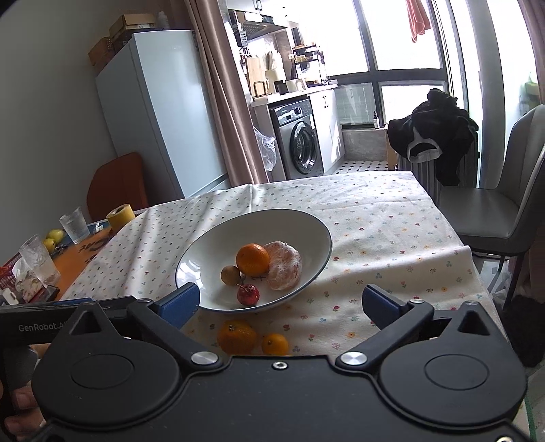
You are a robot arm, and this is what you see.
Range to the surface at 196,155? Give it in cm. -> 118.9
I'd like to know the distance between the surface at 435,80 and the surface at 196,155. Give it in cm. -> 241.0
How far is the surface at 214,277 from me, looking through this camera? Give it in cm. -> 33.8
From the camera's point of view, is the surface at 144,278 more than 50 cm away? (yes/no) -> No.
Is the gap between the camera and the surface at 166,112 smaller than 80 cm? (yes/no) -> No.
